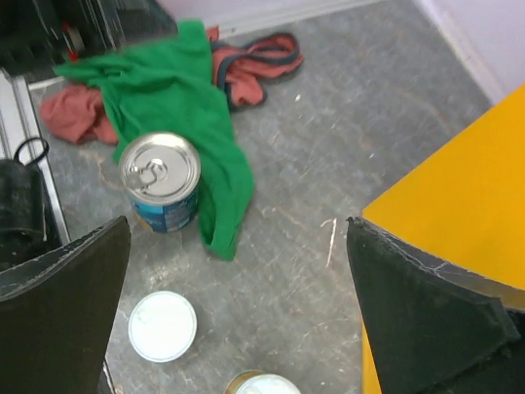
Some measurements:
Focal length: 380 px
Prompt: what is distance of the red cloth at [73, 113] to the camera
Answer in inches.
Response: 19.8 inches

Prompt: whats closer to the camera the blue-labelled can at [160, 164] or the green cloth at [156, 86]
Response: the blue-labelled can

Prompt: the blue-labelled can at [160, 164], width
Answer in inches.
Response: 3.0 inches

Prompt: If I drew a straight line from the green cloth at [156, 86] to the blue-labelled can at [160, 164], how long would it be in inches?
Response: 5.9 inches

